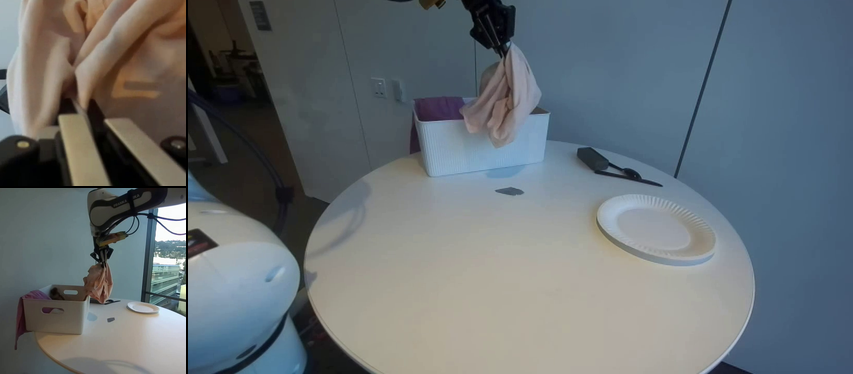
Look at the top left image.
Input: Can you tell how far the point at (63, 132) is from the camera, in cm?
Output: It's roughly 13.0 centimetres from the lens.
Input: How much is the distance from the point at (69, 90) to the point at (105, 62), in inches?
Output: Somewhere around 0.9 inches.
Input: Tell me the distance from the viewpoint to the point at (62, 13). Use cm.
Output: Estimated at 17.3 centimetres.
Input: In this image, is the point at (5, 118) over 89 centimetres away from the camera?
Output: Nope
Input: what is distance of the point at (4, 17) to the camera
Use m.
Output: The depth is 0.493 metres.
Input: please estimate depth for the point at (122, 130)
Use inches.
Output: Maybe 5.3 inches.
